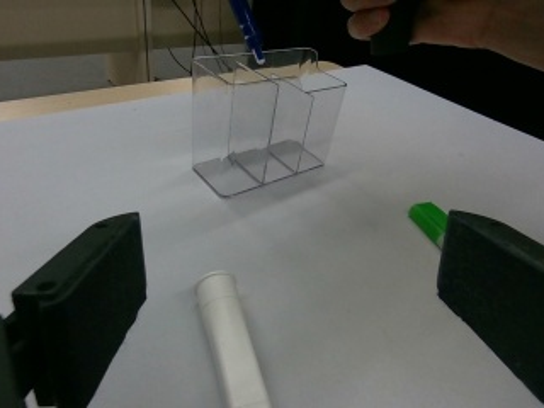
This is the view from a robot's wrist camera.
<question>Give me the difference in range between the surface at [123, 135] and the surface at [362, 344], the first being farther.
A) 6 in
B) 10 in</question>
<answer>A</answer>
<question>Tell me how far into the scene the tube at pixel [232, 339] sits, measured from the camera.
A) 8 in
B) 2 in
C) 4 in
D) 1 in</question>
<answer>A</answer>
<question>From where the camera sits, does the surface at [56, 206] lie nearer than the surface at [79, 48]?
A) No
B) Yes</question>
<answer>B</answer>
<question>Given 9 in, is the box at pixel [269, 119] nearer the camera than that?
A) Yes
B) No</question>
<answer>B</answer>
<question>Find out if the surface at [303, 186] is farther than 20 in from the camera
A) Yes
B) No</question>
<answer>B</answer>
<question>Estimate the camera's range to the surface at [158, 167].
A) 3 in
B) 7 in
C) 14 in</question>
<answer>C</answer>
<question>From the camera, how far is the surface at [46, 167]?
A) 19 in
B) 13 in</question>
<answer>B</answer>
